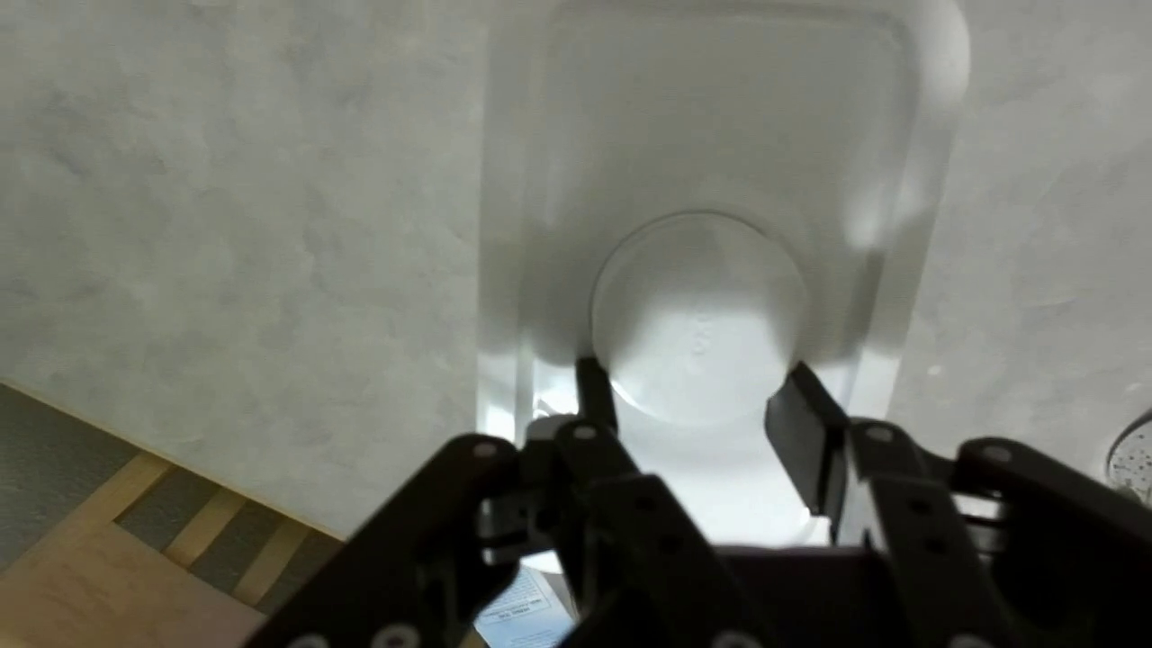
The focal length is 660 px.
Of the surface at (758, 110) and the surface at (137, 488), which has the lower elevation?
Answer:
It's the surface at (137, 488).
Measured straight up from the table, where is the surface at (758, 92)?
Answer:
Its height is 22.5 cm.
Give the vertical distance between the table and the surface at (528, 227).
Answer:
It's 23.5 cm up.
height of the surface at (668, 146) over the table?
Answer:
It's 22.8 cm up.
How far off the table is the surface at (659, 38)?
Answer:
Its height is 22.8 cm.
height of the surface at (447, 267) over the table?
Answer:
Its height is 0.0 cm.
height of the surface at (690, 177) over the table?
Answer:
Its height is 22.6 cm.
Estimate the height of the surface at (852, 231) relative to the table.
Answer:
Its height is 22.3 cm.
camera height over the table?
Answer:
It's 41.0 cm up.
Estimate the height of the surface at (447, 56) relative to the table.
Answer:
Its height is 0.0 cm.
